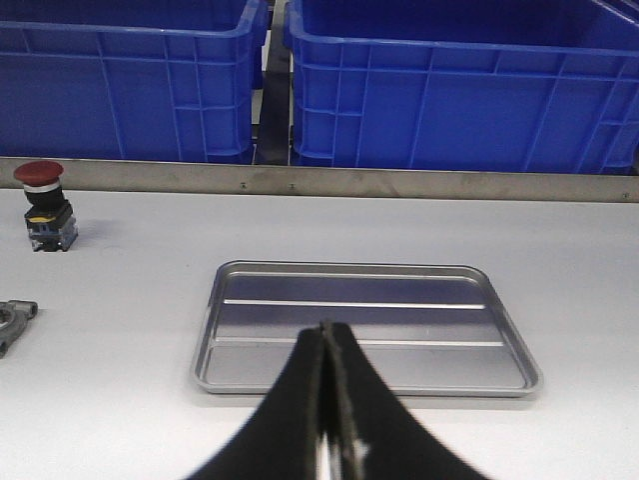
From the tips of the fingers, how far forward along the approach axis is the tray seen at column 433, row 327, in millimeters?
Approx. 239 mm.
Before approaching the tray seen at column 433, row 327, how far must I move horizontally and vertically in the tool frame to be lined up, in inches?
3.4 in right / 5.4 in down.
